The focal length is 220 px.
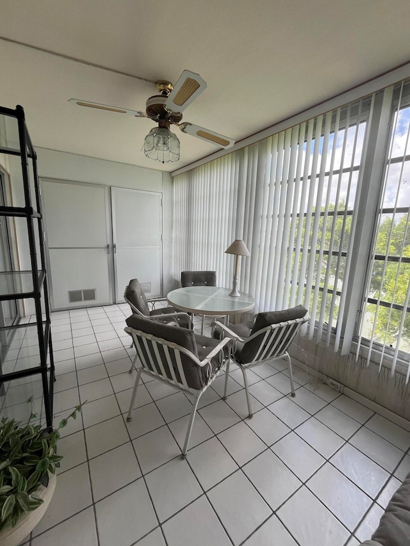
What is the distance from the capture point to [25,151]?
113cm

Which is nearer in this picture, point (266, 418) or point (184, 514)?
point (184, 514)

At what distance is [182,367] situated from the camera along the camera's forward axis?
133 centimetres

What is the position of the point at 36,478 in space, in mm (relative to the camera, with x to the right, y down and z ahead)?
(-707, 862, 926)

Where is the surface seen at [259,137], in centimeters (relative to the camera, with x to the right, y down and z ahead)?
(62, -155, 252)

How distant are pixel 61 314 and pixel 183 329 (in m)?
3.31

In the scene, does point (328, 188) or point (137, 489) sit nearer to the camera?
point (137, 489)

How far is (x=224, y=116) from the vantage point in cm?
221

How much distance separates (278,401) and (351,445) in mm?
552

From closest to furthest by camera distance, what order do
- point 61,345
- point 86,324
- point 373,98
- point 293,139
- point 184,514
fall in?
point 184,514 → point 373,98 → point 293,139 → point 61,345 → point 86,324

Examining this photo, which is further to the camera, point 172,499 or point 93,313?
point 93,313

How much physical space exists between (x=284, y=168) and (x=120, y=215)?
2.93m

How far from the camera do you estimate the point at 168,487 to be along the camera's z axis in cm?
126

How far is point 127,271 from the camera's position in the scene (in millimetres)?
4266

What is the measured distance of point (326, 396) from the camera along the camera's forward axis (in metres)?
2.03

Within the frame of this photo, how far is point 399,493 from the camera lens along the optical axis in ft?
2.82

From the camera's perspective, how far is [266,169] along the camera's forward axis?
8.39 ft

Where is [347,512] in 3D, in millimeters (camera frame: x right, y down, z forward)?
(759, 1275, 1176)

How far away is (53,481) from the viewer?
1.05 meters

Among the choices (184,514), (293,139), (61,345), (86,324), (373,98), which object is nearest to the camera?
(184,514)

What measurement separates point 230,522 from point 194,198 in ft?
12.5

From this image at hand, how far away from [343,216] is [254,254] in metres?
1.07

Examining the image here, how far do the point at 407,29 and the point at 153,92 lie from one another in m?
1.68
